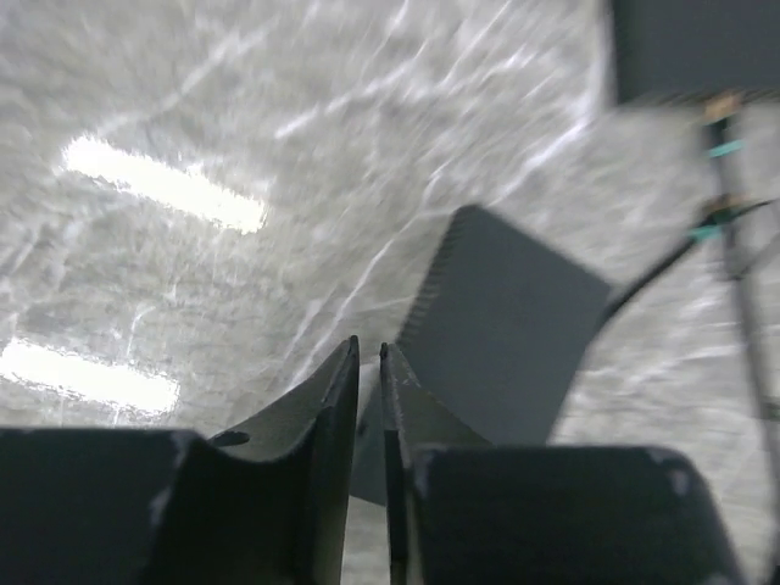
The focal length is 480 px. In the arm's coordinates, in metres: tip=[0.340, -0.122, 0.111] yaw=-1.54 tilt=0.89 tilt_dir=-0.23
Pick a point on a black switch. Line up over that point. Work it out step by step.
Black switch: pixel (695, 48)
Spot straight below the gripper: (317, 323)
Gap right in the picture ~ 0.211 m
Gap up in the picture ~ 0.160 m
Picture right, in the arm's axes = (cos(yaw), sin(yaw)) = (cos(-1.54), sin(-1.54)) = (0.031, -1.000)
Picture up, in the arm's axes = (-sin(yaw), cos(yaw)) = (1.000, 0.031)
Move = gap right * picture right + gap up * picture up = 0.211 * (0.031, -1.000) + 0.160 * (1.000, 0.031) = (0.167, -0.206) m
New position = tip + move = (0.340, -0.122) + (0.167, -0.206) = (0.507, -0.328) m
Distance to move = sqrt(0.167**2 + (-0.206)**2) = 0.265 m
Lined up before moving (within 0.02 m)? 0.265 >= 0.02, so no
